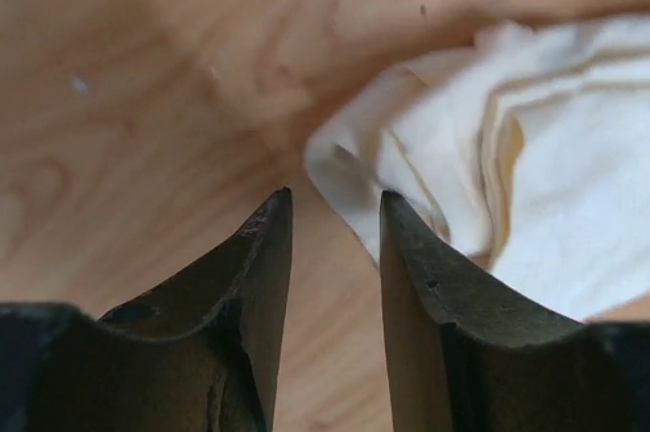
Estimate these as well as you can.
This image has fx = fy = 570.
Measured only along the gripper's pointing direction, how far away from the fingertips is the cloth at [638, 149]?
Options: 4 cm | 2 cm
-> 2 cm
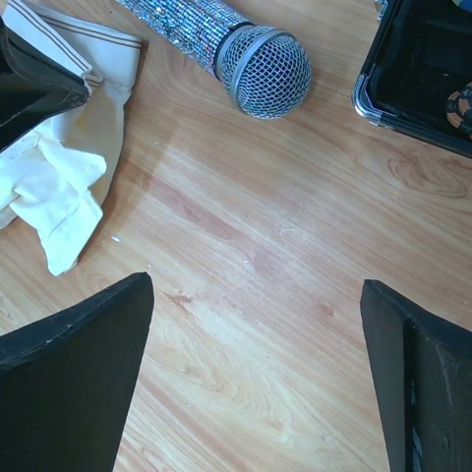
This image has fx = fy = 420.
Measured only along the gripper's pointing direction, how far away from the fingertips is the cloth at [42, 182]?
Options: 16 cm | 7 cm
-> 16 cm
